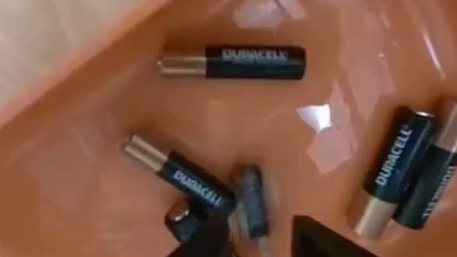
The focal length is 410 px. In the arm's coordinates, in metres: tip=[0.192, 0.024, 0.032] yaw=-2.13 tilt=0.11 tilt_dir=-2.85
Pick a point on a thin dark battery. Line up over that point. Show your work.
Thin dark battery: at (251, 202)
Where the gripper would land: (246, 169)
Error right in the picture ≈ 0.002 m
Error up in the picture ≈ -0.011 m
Picture right, in the arm's axes = (cos(yaw), sin(yaw)) = (cos(-2.13), sin(-2.13)) = (-0.531, -0.848)
Picture up, in the arm's axes = (-sin(yaw), cos(yaw)) = (0.848, -0.531)
Move = error right · picture right + error up · picture up = 0.002 · (-0.531, -0.848) + (-0.011) · (0.848, -0.531) = (-0.010, 0.004) m
New position = tip + move = (0.192, 0.024) + (-0.010, 0.004) = (0.182, 0.028) m
Distance to move = √((-0.010)² + 0.004²) = 0.011 m
Lined up before moving (within 0.02 m)? 0.011 < 0.02, so yes
